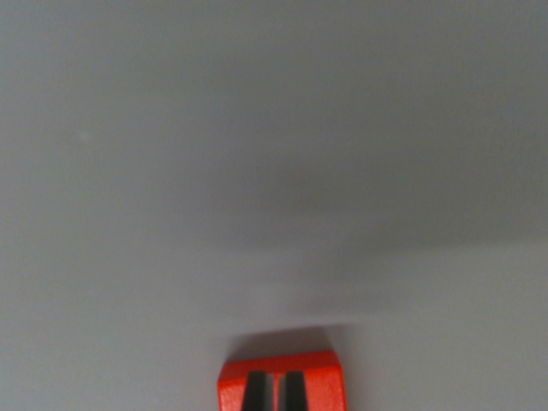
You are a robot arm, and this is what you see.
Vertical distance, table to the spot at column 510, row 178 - 0.000 m
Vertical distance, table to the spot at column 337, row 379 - 0.023 m
